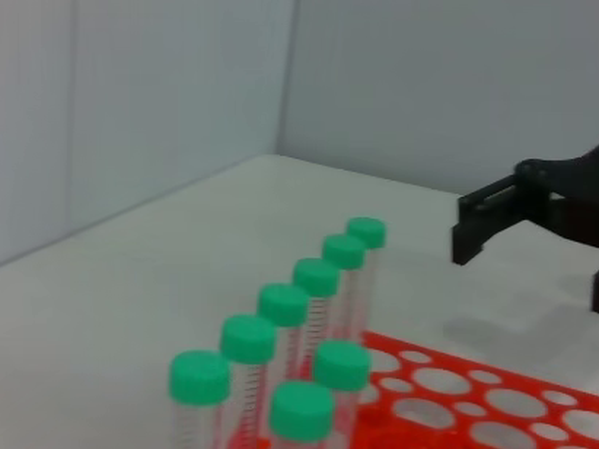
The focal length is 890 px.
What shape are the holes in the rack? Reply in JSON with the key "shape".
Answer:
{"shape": "round"}
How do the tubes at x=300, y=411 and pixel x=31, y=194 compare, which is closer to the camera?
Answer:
Closer: the tubes at x=300, y=411
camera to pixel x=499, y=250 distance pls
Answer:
Maybe 80.8cm.
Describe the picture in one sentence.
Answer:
Several clear tubes with green caps stand in a red rack with round holes on a white surface, with a dark object reaching in from the right.
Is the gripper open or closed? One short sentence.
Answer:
It isn't clear, as only part of what may be the gripper is visible at the right edge.
